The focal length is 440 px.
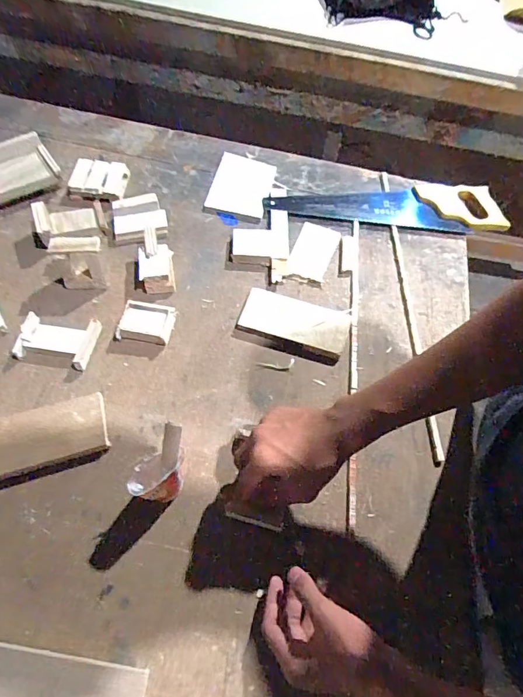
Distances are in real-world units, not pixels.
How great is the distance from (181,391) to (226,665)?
0.301 m

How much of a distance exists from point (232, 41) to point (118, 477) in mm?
1150

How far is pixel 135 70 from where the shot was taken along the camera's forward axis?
1.327 metres

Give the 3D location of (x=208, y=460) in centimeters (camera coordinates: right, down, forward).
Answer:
(-6.4, 13.6, 53.3)

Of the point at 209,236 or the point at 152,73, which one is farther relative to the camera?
the point at 152,73

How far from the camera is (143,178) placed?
2.469 feet

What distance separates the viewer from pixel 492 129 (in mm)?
1167

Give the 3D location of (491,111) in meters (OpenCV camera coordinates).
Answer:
(0.590, -0.608, 1.121)

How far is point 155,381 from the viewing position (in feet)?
1.888

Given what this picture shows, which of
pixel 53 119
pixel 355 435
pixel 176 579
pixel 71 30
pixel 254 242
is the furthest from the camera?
pixel 71 30

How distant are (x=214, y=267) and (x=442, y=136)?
0.926 m

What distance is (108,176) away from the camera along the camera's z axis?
73.3cm

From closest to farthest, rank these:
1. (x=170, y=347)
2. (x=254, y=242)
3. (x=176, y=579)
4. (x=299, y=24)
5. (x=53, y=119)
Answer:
(x=176, y=579)
(x=170, y=347)
(x=254, y=242)
(x=53, y=119)
(x=299, y=24)

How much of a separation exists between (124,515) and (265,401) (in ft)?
0.704

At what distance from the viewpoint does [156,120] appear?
1.501 meters

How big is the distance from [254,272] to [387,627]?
478mm

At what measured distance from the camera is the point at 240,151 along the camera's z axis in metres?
0.797

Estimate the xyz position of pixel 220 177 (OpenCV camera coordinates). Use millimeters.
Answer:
(-70, -294, 752)

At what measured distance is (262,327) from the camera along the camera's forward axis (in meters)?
0.608

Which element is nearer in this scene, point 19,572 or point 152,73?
point 19,572

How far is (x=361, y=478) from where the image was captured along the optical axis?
527mm

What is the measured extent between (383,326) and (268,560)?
0.350 metres

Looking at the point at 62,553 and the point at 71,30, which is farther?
the point at 71,30
